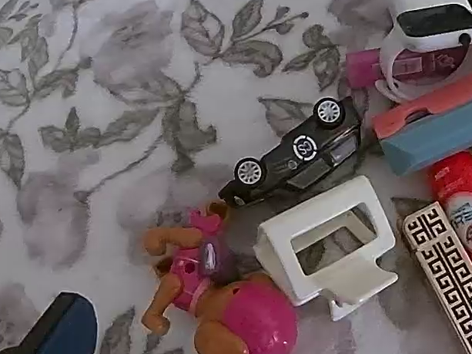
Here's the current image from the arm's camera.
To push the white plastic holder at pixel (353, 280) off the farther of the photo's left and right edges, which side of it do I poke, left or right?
Right
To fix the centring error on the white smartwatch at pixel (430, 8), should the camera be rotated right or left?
Right
